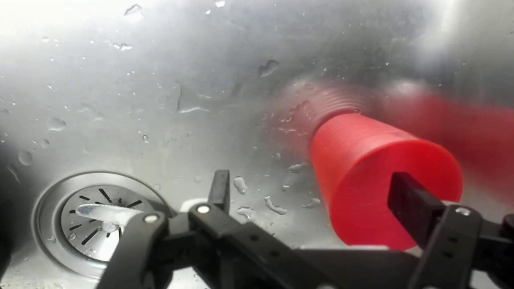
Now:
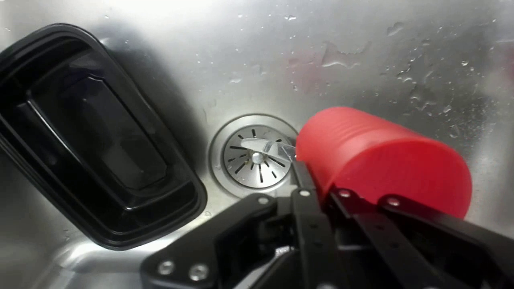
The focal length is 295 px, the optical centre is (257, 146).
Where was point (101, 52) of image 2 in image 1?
out of view
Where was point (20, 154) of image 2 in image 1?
out of view
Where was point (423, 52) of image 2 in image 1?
[306, 99]
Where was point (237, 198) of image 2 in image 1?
[84, 277]
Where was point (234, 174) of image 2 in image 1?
[81, 246]
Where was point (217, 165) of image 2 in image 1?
[50, 237]
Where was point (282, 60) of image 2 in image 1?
[121, 103]
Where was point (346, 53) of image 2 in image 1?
[209, 97]
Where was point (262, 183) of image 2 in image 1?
hidden
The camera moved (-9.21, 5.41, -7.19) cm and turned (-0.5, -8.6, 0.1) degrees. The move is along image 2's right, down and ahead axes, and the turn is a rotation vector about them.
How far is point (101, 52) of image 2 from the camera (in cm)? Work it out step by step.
In image 1: out of view, so can't triangulate
Estimated depth ~ 24.9 cm
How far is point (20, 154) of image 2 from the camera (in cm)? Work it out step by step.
In image 1: out of view, so can't triangulate
Estimated depth ~ 29.6 cm
